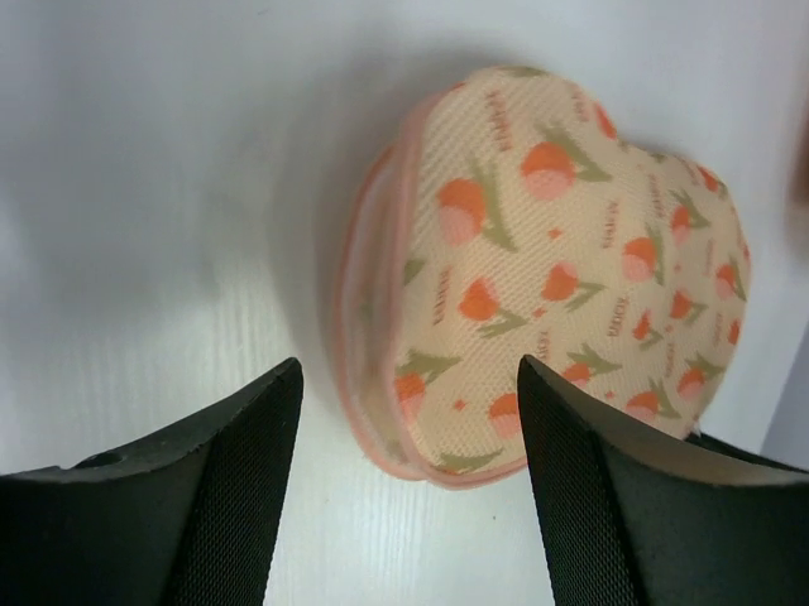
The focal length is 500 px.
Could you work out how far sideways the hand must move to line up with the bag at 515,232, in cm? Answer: 4.1 centimeters to the right
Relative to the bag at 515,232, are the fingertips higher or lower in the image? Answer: lower
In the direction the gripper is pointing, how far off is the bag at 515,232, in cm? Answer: 5.9 centimeters
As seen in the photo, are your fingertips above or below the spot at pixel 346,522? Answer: above
